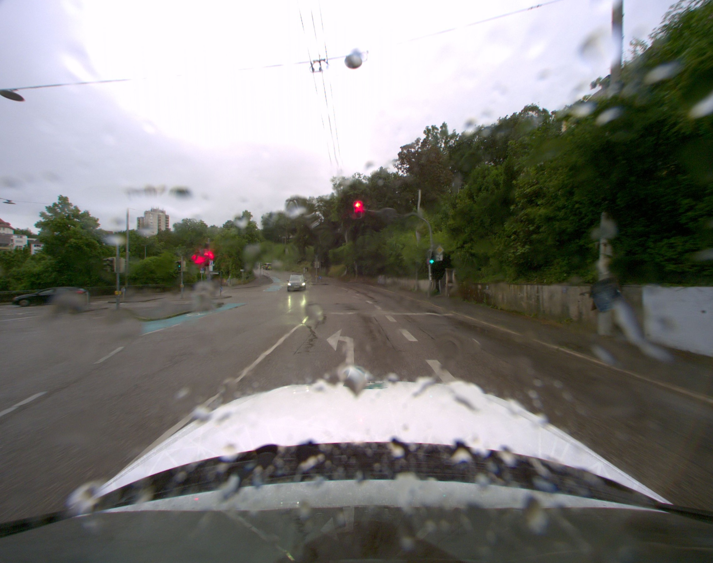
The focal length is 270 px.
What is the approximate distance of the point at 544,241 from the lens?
9.97 meters

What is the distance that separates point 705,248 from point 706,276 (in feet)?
2.22

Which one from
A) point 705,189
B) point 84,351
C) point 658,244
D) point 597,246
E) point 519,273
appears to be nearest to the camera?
point 705,189

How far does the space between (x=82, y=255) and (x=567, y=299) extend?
40.1 meters

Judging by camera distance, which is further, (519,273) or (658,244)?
(519,273)

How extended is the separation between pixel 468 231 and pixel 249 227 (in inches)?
1490

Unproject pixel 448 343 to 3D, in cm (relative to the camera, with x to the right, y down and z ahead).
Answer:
(218, 156, 669)

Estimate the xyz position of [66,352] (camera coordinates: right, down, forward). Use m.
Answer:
(-7.05, 1.71, 6.37)

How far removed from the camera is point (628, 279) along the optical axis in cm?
695

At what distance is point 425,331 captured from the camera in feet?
26.2

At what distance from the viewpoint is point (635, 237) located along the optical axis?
6.70 meters

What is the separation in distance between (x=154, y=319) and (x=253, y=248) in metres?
36.6

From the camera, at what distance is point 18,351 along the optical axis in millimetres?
6763

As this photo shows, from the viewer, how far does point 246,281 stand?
39607mm

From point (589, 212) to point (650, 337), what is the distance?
132 inches

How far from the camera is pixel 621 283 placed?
7.07 metres

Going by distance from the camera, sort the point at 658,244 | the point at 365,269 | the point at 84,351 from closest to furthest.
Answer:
the point at 658,244 → the point at 84,351 → the point at 365,269

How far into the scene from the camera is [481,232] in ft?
52.7

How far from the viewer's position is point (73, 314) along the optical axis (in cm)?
1553

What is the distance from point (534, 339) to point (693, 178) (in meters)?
4.48

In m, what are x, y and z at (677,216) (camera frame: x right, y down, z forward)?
(6.93, -1.38, 5.84)

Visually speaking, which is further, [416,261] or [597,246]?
[416,261]

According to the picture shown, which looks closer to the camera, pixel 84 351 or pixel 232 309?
pixel 84 351
